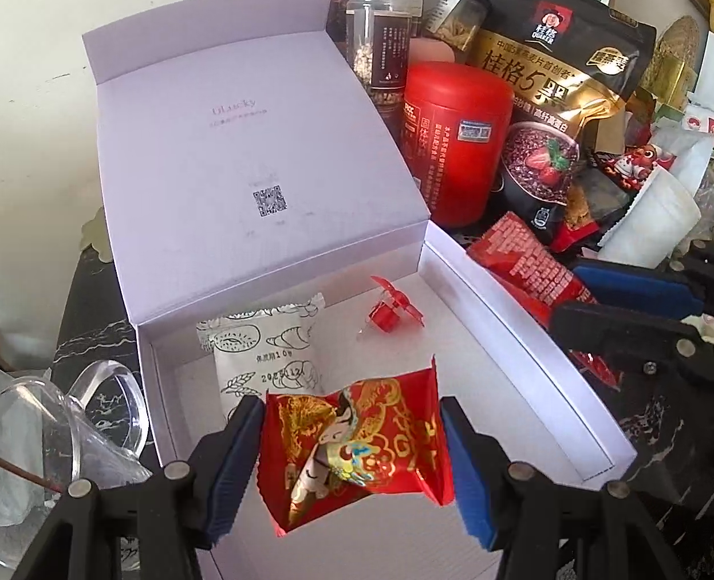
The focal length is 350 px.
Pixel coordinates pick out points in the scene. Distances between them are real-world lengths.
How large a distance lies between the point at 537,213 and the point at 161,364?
366mm

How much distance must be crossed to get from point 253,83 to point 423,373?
255 millimetres

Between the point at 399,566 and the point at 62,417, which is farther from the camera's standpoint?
the point at 399,566

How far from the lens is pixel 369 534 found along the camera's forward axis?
0.16 m

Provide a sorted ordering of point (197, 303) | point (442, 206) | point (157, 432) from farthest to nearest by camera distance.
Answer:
point (442, 206) > point (197, 303) > point (157, 432)

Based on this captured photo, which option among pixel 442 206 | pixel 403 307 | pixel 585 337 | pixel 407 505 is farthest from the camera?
pixel 442 206

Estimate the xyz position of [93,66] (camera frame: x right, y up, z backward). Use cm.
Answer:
(-21.8, 19.3, -18.6)

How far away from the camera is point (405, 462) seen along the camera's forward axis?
0.10m

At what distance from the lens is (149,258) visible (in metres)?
0.19

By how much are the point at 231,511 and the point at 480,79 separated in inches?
12.91

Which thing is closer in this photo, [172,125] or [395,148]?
[172,125]

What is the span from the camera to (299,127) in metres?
0.24

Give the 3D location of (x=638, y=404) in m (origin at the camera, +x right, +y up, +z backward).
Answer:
(0.239, -0.093, -0.214)

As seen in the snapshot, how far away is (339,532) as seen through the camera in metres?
0.16

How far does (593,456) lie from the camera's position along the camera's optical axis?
0.547 feet

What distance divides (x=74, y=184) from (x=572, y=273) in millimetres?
555

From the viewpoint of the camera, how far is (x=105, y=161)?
195 millimetres

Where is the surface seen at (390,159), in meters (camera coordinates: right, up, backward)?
(0.026, 0.101, -0.258)

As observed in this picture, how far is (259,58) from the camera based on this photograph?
25.0cm

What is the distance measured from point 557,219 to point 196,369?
36.2 cm

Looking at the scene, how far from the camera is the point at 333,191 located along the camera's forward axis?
0.781 feet

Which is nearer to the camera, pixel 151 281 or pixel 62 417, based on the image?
pixel 62 417

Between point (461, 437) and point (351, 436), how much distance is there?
34 mm
